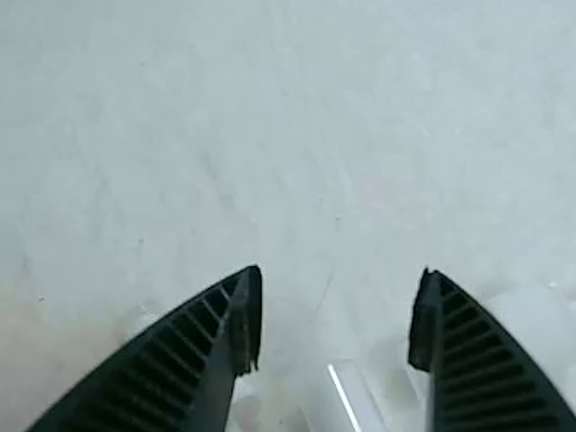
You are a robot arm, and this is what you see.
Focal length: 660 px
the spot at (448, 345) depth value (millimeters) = 119
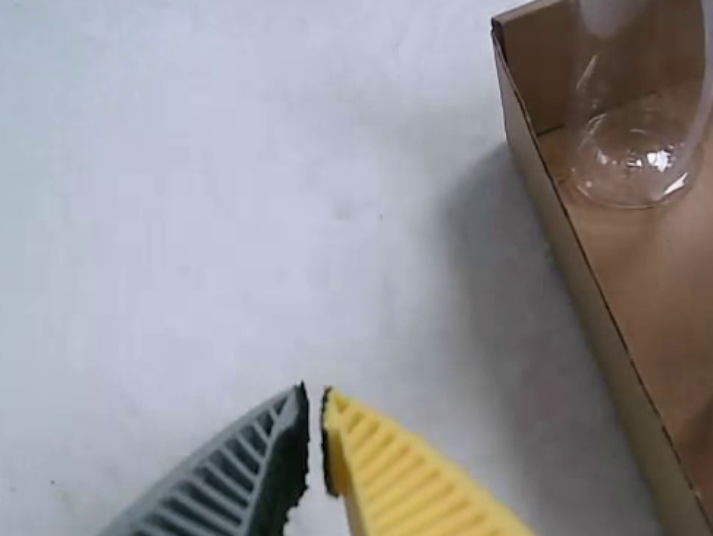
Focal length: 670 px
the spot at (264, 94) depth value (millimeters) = 254
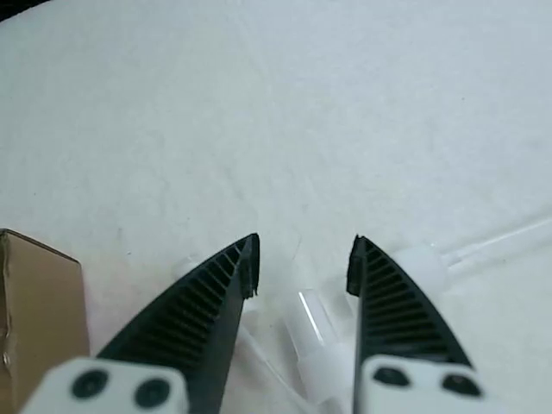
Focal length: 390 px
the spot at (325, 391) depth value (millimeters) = 159
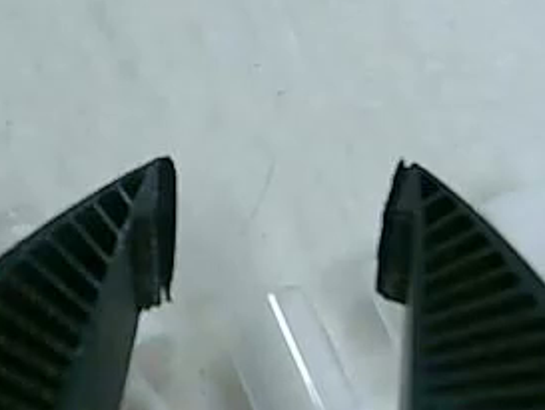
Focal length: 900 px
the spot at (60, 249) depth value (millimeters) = 115
